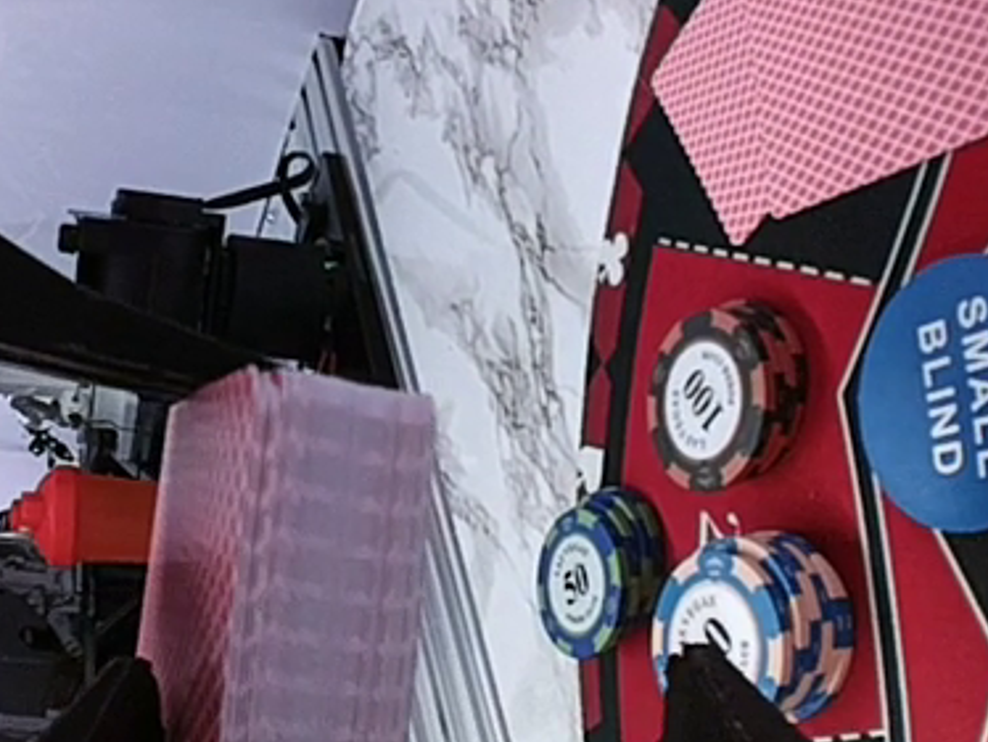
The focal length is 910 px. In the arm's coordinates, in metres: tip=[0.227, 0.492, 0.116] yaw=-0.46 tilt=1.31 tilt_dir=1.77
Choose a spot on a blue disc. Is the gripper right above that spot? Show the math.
Blue disc: pixel (968, 389)
Going straight down, the gripper lands at: (954, 622)
Offset right in the picture ≈ 0.013 m
Offset up in the picture ≈ 0.040 m
Picture right, in the arm's axes = (cos(yaw), sin(yaw)) = (cos(-0.46), sin(-0.46)) = (0.896, -0.444)
Picture up, in the arm's axes = (-sin(yaw), cos(yaw)) = (0.444, 0.896)
Move = offset right × picture right + offset up × picture up = 0.013 × (0.896, -0.444) + 0.040 × (0.444, 0.896) = (0.029, 0.030) m
Target = tip + move = (0.227, 0.492) + (0.029, 0.030) = (0.256, 0.522) m
Length of the move = √(0.029² + 0.030²) = 0.042 m
Lined up (within 0.02 m)? 0.042 ≥ 0.02, so no
